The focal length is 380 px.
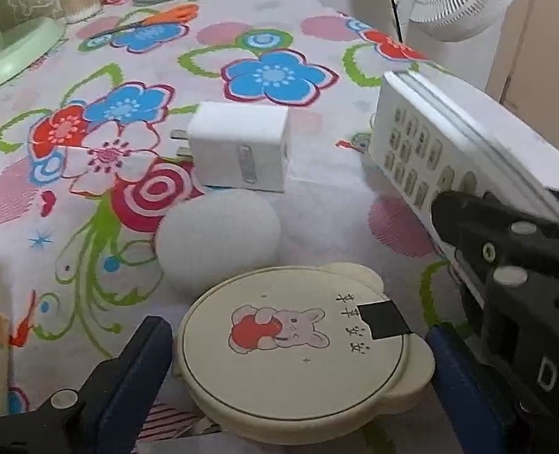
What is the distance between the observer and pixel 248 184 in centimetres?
19.2

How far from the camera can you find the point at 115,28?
14.41 inches

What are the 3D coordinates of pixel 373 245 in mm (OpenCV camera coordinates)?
(43, 8, 170)

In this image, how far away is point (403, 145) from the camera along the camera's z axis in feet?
0.490

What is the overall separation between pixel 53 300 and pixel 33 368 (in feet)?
0.118

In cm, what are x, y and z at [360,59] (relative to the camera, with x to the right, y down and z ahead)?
(6.2, -13.1, 27.5)

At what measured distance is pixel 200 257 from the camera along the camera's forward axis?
0.500 feet

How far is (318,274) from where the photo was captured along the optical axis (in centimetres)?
14.3

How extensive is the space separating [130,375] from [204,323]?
1.47 inches

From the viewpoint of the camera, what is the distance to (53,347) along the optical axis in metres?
0.147

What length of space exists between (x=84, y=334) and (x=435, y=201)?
155 mm

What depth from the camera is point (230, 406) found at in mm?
94

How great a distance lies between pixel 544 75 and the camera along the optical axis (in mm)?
891

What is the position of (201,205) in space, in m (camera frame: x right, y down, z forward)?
(-0.034, -0.009, 0.167)

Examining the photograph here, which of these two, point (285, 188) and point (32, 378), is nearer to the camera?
point (32, 378)

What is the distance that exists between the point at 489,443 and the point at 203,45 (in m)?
0.336

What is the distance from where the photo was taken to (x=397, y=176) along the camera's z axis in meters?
0.159

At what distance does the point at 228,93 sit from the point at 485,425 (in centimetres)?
24.4

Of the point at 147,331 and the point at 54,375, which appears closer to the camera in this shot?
the point at 147,331

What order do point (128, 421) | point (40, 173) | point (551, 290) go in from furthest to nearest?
point (40, 173) → point (128, 421) → point (551, 290)

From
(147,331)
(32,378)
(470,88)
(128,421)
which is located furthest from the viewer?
(470,88)

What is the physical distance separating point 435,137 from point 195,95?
0.599 feet

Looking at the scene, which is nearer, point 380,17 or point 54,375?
point 54,375
